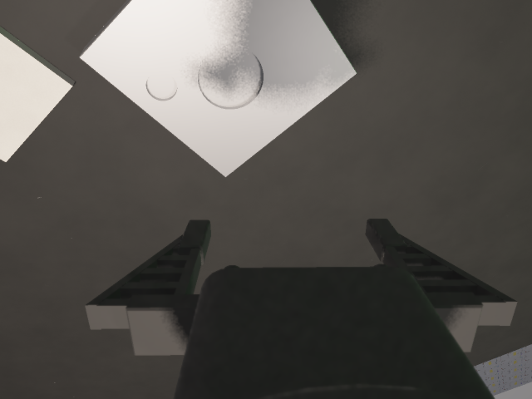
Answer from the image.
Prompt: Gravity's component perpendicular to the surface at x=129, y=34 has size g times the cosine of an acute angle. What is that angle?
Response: 0°

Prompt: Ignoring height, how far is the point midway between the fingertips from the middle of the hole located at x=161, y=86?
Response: 2 inches

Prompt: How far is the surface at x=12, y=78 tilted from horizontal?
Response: 0°

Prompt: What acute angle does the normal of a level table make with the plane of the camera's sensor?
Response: 48°

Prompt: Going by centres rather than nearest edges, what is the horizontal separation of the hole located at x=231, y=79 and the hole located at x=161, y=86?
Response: 2 inches

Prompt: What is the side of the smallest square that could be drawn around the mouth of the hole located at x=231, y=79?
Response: 2 inches

